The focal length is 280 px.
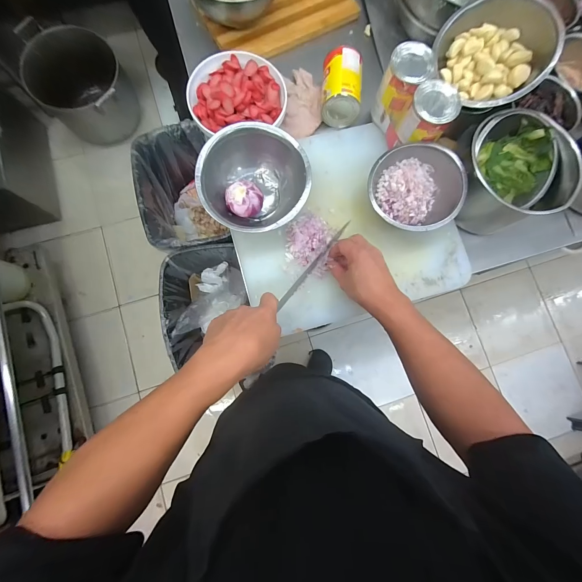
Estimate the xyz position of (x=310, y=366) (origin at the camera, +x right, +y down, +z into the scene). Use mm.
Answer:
(93, 349, 1267)

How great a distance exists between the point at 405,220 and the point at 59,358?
4.062ft

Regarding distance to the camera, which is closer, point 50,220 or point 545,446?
point 545,446

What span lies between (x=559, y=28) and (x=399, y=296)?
0.44 metres

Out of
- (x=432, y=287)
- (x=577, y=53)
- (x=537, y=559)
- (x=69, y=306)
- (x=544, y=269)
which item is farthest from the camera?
(x=544, y=269)

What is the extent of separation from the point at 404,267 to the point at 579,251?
3.891 feet

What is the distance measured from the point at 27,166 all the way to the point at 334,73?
1.35 meters

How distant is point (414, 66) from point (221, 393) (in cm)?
55.1

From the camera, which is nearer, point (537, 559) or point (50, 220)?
point (537, 559)

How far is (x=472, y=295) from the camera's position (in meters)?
1.39

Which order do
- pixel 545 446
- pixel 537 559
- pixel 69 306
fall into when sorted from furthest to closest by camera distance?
pixel 69 306 > pixel 545 446 > pixel 537 559

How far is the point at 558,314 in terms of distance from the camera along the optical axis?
1415 millimetres

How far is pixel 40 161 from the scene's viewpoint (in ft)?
4.13

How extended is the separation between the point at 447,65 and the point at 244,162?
38.1 cm

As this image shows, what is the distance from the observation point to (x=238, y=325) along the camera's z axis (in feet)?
1.01

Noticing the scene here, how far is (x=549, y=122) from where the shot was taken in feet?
1.42

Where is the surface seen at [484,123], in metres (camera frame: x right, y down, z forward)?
(0.300, -0.258, 0.427)

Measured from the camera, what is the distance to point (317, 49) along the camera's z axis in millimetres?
578

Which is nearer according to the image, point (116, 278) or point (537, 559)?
point (537, 559)

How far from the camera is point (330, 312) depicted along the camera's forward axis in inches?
17.91

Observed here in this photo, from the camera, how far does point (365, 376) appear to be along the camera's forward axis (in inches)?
49.50

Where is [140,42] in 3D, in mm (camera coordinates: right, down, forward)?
(-820, -1360, 1551)

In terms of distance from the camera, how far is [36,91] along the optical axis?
122.8cm
